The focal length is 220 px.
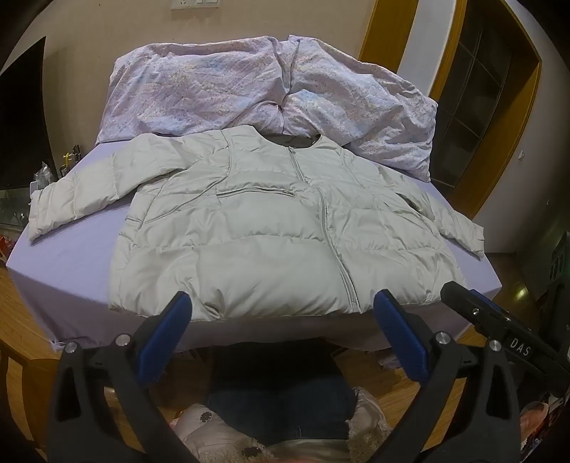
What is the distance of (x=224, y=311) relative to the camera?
0.186 metres

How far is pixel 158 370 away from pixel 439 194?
900 mm

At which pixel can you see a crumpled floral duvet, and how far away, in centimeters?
(249,86), 51.1 centimeters

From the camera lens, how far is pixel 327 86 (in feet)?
1.771

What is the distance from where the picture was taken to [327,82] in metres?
0.529

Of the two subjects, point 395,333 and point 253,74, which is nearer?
point 395,333

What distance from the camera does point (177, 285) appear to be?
0.664 ft

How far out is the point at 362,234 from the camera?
0.335 m

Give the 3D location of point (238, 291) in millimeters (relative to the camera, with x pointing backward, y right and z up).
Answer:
(-189, -41, -54)

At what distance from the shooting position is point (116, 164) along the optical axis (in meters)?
0.335

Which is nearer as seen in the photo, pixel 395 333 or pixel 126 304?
pixel 395 333

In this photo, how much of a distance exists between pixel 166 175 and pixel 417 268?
0.443 metres

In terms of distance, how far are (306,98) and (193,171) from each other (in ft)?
1.360

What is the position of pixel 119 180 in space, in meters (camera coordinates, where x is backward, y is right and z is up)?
(-0.302, -0.294, 0.092)

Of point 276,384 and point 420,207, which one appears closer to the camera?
point 276,384

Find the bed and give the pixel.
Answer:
(71, 256)

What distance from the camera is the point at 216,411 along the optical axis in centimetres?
27.5

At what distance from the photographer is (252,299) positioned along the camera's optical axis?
19.0cm

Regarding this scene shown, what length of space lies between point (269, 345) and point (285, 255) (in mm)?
314

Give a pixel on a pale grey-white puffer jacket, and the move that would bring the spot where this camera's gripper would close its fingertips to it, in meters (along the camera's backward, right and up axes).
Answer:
[271,232], offset (-0.128, -0.015, 0.035)
